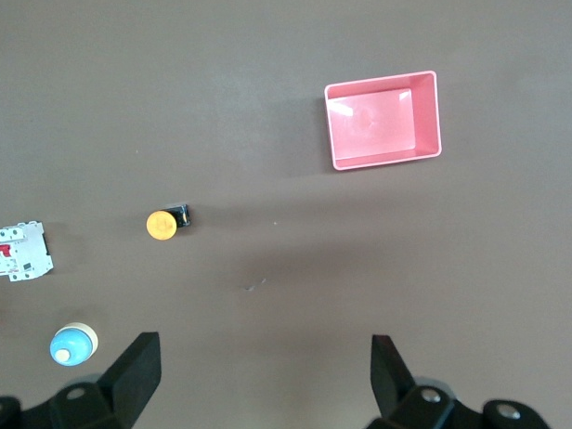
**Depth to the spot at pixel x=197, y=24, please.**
498 mm.

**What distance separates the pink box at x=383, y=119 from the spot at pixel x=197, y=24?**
296 mm.

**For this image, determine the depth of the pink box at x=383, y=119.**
525 mm.

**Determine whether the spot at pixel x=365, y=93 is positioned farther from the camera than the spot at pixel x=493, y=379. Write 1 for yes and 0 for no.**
0

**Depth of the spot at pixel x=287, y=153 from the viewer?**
534 mm.

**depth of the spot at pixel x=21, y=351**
588 mm.

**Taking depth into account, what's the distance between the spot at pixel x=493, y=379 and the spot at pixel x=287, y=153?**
523 mm.

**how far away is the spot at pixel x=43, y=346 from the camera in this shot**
588 mm.

